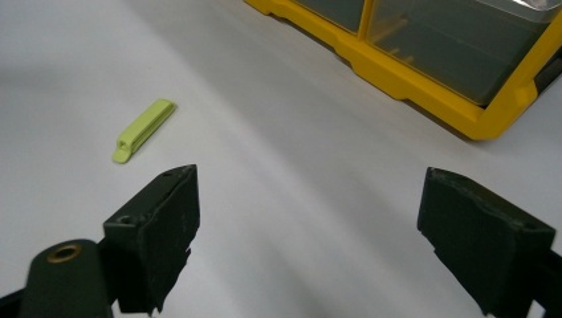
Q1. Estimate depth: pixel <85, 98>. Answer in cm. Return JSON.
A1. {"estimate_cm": 26.5}

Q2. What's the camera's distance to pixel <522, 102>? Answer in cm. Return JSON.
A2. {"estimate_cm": 17.8}

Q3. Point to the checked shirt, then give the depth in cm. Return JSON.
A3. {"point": null, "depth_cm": null}

